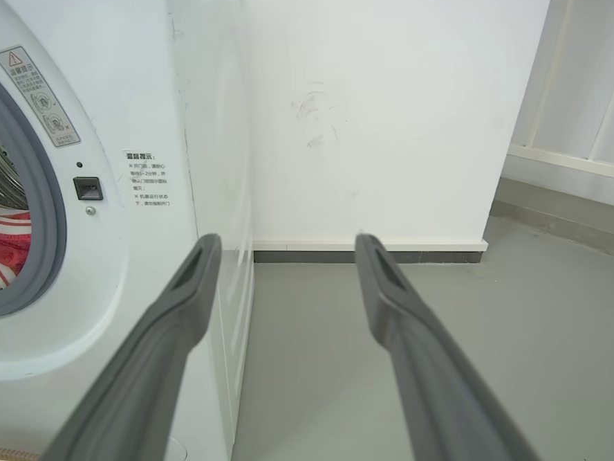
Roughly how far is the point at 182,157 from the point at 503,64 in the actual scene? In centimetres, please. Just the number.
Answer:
86.8
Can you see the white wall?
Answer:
yes
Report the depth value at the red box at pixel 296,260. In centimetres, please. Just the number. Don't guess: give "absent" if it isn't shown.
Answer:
absent
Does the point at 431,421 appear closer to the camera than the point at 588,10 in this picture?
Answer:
yes
